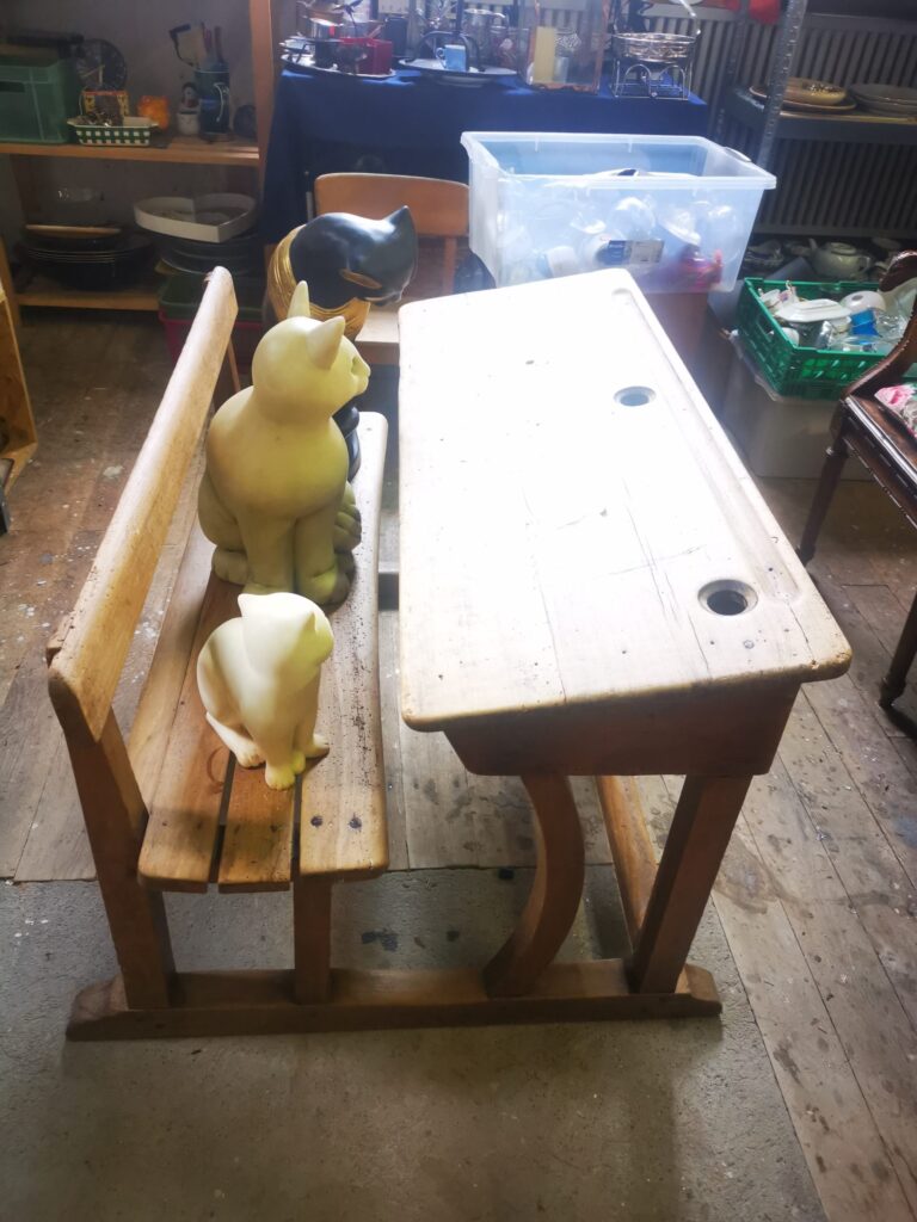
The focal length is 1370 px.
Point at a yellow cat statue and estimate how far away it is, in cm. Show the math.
Pixel: (287, 464)
Edge pixels: (269, 592), (303, 284)
Size in pixels = sqrt((303 - 269)^2 + (592 - 284)^2) = 310 px
Actual size ≈ 41.4 cm
Distance from the camera = focal length * actual size / size in pixels = 1370 * 41.4 / 310 = 183.0 cm
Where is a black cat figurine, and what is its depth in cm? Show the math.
Pixel: (345, 278)
Edge pixels: (350, 476), (352, 215)
Size in pixels = sqrt((352 - 350)^2 + (476 - 215)^2) = 261 px
Actual size ≈ 37.4 cm
Distance from the camera = focal length * actual size / size in pixels = 1370 * 37.4 / 261 = 196.3 cm
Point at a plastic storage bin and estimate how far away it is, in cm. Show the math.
Pixel: (611, 208)
Edge pixels: (472, 198), (754, 217)
Size in pixels = sqrt((754 - 472)^2 + (217 - 198)^2) = 283 px
Actual size ≈ 59.1 cm
Distance from the camera = focal length * actual size / size in pixels = 1370 * 59.1 / 283 = 286.1 cm
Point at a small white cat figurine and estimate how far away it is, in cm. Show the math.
Pixel: (268, 683)
Edge pixels: (268, 596), (268, 783)
Size in pixels = 783 - 596 = 187 px
Actual size ≈ 23.3 cm
Distance from the camera = focal length * actual size / size in pixels = 1370 * 23.3 / 187 = 170.7 cm
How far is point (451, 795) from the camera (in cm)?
224.9
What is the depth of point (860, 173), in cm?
382.6
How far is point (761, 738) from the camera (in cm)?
164.6
